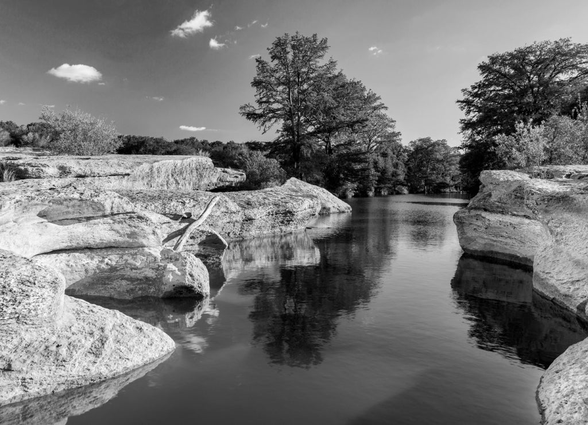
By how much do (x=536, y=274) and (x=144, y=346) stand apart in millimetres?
10995

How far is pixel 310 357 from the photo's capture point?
22.6 feet

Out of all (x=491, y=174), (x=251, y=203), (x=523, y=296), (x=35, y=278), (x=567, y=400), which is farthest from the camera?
(x=251, y=203)

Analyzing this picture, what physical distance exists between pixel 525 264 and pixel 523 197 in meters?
2.69

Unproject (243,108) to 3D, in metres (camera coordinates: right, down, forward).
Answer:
(-6.48, -13.45, 46.97)

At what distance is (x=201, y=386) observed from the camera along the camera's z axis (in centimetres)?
595

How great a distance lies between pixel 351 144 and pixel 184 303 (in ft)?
163

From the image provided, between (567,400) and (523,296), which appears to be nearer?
(567,400)

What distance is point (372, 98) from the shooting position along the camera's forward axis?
192 ft

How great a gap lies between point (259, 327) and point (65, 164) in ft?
40.1

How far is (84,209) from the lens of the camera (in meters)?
10.0

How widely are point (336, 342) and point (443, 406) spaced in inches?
97.7

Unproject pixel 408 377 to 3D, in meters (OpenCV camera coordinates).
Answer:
(1.96, 2.82, 6.21)

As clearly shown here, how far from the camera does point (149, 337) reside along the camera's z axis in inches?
272

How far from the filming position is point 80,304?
6973 mm

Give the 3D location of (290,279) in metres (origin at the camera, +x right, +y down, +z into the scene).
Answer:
(-0.13, 2.31, 12.55)

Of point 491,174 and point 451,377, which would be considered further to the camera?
point 491,174

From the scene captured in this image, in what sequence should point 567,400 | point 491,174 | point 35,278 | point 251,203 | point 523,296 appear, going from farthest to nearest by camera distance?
point 251,203, point 491,174, point 523,296, point 35,278, point 567,400

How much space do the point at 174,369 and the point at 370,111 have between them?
2414 inches

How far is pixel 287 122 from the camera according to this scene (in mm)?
49281

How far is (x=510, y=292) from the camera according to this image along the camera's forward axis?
1109 cm

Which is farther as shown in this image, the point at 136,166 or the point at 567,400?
the point at 136,166

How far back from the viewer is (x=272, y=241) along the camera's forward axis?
794 inches
